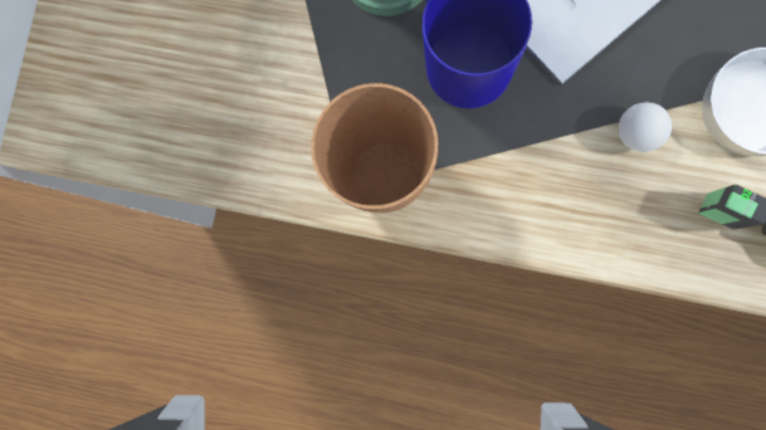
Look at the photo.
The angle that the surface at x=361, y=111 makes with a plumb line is 5°.
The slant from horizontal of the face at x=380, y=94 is 88°.
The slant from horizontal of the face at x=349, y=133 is 83°.
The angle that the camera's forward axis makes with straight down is 7°.
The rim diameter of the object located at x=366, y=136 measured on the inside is 8.8 centimetres.
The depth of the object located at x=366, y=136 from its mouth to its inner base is 13.1 centimetres.
